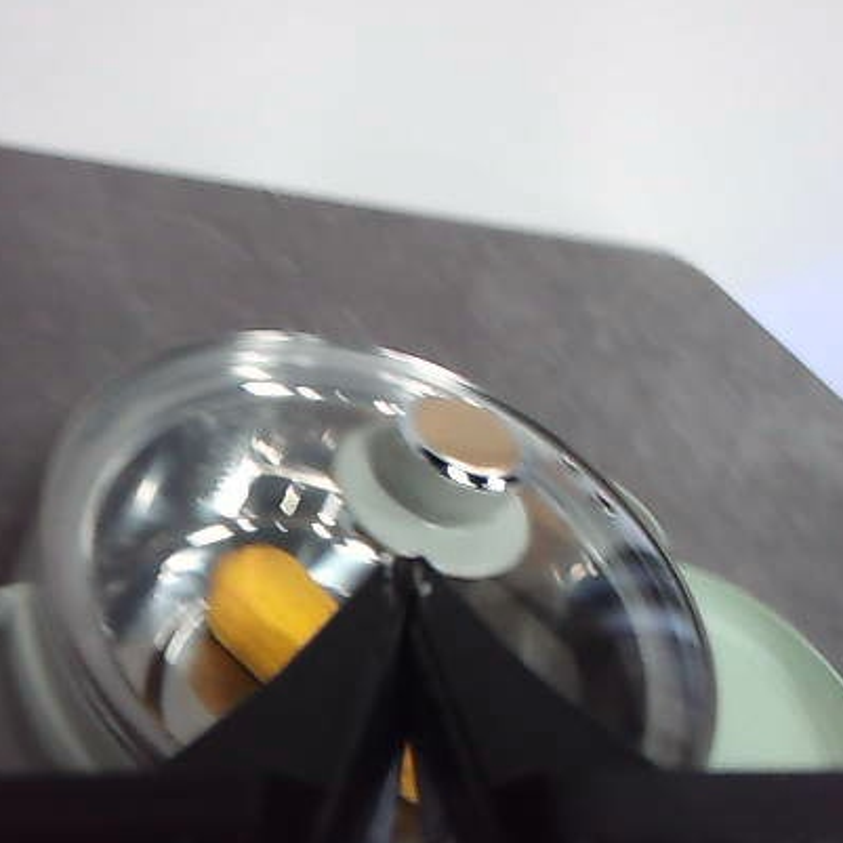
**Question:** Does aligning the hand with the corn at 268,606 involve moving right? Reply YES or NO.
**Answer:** NO

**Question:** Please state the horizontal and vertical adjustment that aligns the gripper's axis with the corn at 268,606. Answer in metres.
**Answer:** left by 0.052, then down by 0.131

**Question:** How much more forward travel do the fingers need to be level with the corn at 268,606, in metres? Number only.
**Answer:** 0.198

